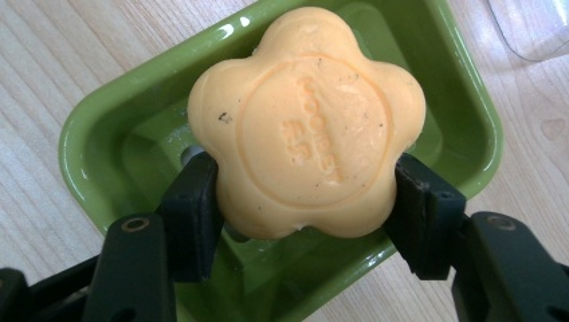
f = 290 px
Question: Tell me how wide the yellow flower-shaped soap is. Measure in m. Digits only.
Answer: 0.050

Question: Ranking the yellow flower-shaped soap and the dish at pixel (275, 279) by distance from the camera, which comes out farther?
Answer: dish

